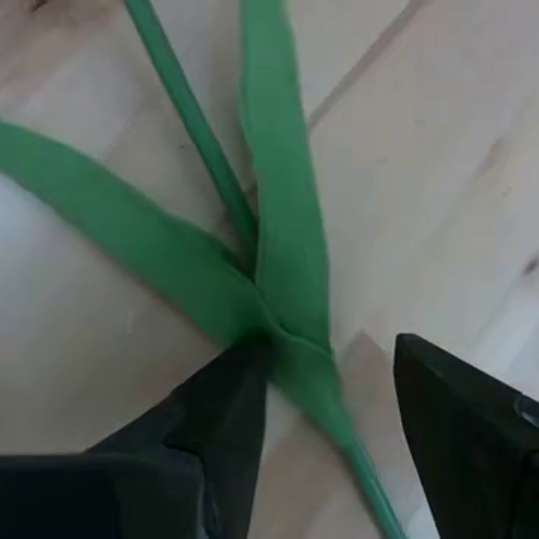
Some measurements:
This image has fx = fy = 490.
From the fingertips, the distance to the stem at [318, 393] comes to 0.008 meters.
